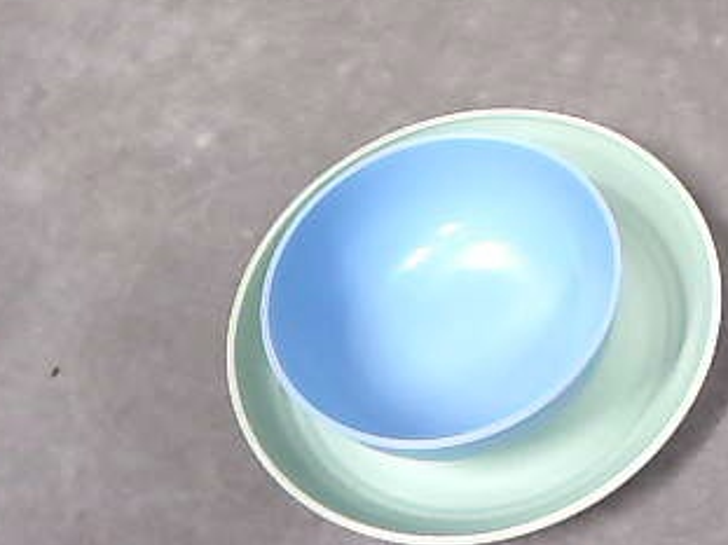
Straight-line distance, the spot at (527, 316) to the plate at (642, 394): 59 millimeters.
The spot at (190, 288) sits 497 millimeters from the camera.
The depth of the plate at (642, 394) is 401 millimeters.
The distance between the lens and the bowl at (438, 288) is 455 millimeters.
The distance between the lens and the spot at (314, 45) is 562 millimeters.
